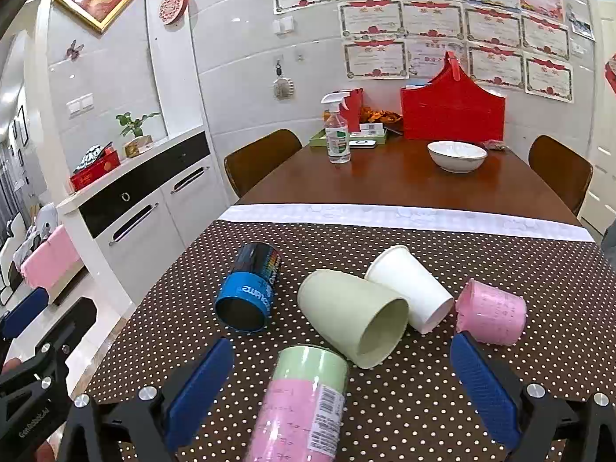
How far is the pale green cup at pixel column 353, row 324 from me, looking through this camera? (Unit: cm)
23.4
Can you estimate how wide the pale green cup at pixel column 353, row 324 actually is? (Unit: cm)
7.7
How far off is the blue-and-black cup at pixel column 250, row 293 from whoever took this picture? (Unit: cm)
29.5
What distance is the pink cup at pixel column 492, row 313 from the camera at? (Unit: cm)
24.0
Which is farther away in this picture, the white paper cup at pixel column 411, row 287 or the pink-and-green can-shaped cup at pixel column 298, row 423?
white paper cup
